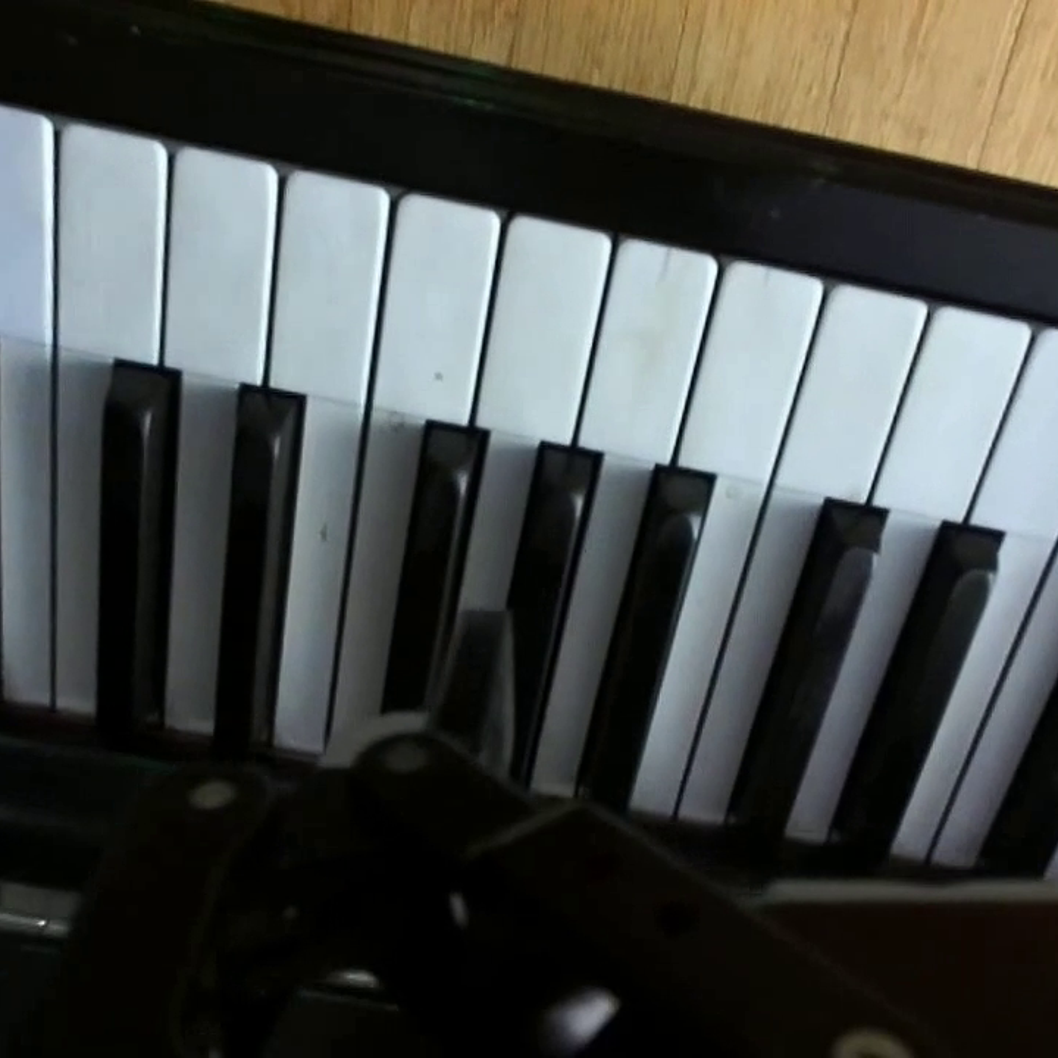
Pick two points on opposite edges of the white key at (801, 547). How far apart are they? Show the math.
Real size ≈ 14.1 cm
Edges: (717, 820), (880, 293)
Size in pixels = √((880 − 717)² + (820 − 293)²) = 552 px
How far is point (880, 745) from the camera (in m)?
0.27
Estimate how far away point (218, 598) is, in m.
0.27
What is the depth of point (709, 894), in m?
0.09
